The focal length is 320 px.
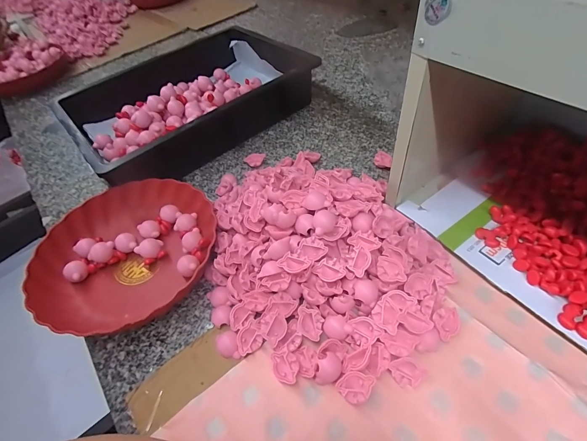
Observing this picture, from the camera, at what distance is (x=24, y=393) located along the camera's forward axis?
0.601m

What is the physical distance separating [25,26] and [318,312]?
1299 mm

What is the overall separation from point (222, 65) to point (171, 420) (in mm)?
722

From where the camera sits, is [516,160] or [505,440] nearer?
[505,440]

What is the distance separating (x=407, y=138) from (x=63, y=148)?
655mm

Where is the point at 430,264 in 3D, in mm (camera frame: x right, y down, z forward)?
(164, 53, 387)

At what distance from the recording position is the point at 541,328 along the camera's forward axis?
13.56 inches

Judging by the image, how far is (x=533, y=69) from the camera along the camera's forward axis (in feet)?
0.805

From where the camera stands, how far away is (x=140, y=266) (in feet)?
1.477

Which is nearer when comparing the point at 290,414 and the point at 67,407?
the point at 290,414

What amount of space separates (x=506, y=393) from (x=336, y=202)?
259mm

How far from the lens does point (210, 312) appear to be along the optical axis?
1.294 ft

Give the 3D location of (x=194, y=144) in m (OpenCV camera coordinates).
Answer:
(-0.164, -0.126, 0.535)

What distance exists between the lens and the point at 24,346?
2.105 feet

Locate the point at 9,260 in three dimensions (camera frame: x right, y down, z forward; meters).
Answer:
(-0.663, 0.093, 0.751)

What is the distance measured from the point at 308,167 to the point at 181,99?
26.6 cm

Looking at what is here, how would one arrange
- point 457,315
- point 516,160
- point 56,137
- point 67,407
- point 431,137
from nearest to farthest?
point 457,315
point 431,137
point 516,160
point 67,407
point 56,137

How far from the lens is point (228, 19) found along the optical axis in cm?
101.9

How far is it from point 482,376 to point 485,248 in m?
0.151

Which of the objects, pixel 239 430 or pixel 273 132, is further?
pixel 273 132

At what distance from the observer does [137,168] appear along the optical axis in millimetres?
494

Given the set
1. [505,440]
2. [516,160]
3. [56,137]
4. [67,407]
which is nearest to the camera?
[505,440]

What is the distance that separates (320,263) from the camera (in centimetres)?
37.1
